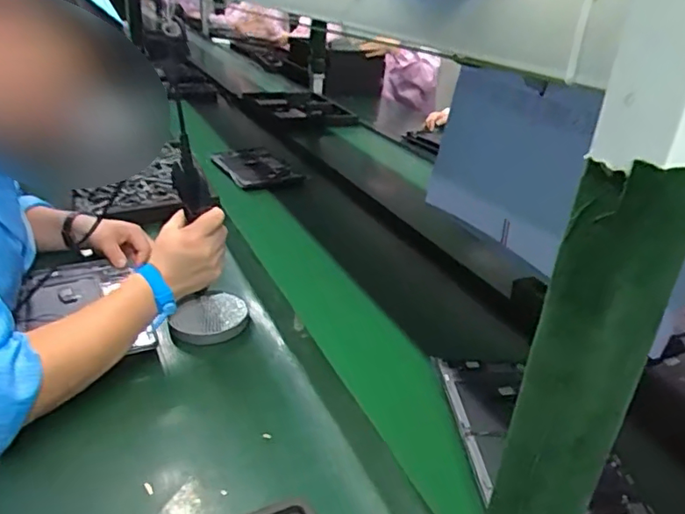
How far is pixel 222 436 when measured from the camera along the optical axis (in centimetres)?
61.2

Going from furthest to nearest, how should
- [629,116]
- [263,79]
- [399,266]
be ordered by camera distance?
[263,79], [399,266], [629,116]

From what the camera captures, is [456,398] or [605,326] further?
[456,398]

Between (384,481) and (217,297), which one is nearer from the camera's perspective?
(384,481)

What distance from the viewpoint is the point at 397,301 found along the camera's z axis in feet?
3.59

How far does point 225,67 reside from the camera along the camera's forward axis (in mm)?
2495

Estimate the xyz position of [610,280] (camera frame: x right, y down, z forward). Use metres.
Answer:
(0.127, 0.011, 0.261)

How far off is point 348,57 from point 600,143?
2.12 m

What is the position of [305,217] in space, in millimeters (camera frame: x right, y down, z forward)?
(-83, -88, 1237)

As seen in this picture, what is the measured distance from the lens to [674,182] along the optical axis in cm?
23.4

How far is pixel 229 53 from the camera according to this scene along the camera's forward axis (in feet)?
8.45

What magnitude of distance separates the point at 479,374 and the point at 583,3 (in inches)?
19.14

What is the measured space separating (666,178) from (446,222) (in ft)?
4.69

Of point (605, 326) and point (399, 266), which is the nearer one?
point (605, 326)

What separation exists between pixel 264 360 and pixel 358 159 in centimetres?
117.7

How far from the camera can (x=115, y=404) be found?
0.67 meters

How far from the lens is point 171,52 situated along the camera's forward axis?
212.9 centimetres

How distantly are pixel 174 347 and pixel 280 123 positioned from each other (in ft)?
3.96

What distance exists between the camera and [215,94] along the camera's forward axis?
5.871 ft

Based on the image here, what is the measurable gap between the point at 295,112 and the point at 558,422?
171.4 centimetres

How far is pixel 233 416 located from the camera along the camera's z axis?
0.64 m

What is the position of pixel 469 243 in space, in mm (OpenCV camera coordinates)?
(368, -39, 1594)

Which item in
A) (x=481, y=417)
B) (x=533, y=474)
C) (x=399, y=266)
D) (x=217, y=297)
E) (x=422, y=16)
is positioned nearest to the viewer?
(x=533, y=474)
